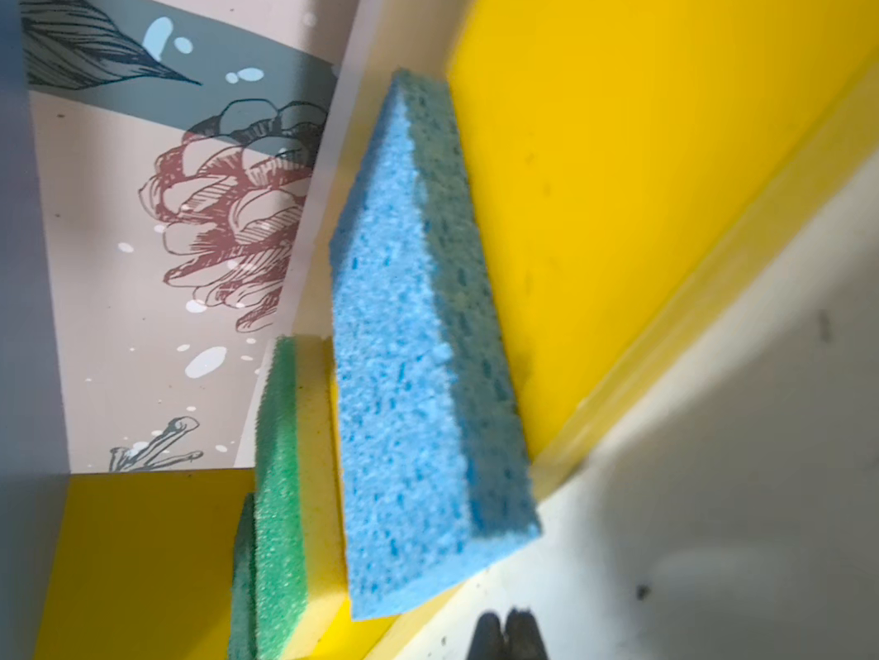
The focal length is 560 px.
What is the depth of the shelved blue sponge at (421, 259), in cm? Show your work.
True span: about 11.9 cm
Edge pixels: (408, 71), (446, 591)
Span in the image = sqrt((446 - 408)^2 + (591 - 71)^2) = 521 px
Distance from the camera = focal length * true span / span in the image = 560 * 11.9 / 521 = 12.8 cm
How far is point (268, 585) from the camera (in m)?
0.226
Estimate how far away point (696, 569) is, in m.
0.087
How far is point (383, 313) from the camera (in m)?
0.142
